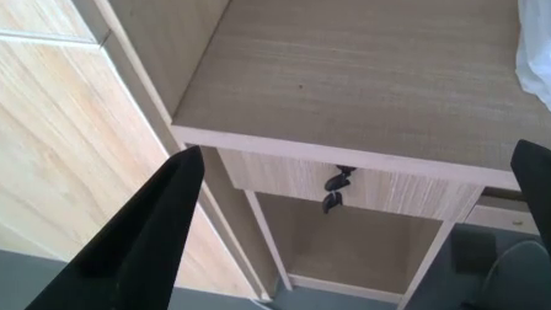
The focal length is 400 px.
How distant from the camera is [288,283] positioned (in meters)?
0.901

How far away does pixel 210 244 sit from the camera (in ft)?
2.027

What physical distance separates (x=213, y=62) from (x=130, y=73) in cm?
11.2

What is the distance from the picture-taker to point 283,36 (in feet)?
1.459

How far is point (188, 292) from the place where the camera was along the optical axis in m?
0.993

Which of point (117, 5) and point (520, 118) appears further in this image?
point (520, 118)

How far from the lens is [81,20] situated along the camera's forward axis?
0.938 ft

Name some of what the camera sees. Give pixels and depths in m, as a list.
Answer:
- counter (331,92): 0.395 m

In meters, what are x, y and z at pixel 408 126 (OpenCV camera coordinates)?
(0.123, -0.027, 0.363)

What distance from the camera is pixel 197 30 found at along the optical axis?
0.424m

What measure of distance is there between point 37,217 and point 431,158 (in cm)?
65.4

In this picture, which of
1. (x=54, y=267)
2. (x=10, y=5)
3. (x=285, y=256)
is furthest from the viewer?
(x=54, y=267)

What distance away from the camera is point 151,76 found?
0.355 metres

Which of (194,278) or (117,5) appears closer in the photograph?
(117,5)

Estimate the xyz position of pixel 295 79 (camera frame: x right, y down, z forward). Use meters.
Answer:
(0.021, -0.076, 0.409)

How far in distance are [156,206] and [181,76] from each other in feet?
1.055

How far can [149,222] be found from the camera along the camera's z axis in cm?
9.6

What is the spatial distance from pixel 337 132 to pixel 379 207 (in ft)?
0.457
